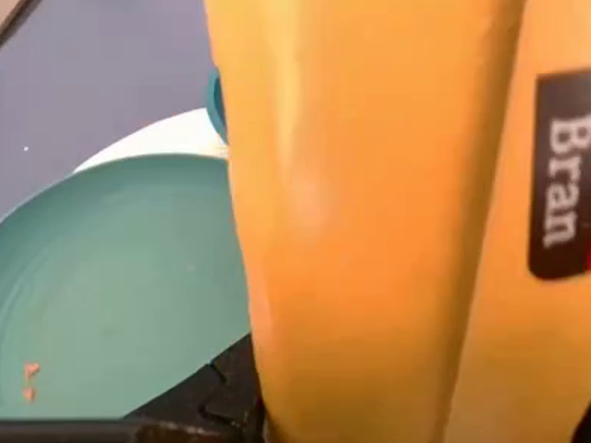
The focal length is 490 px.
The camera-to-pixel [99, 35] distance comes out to 49.6 cm.
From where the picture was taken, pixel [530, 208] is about 4.4 cm away.
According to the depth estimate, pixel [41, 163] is 40.8 cm from the camera.
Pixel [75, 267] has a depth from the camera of 34.7 cm.
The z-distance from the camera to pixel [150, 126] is 43.2 cm.
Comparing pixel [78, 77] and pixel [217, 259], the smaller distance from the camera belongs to pixel [217, 259].
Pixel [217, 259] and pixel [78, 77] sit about 23.9 cm from each other.
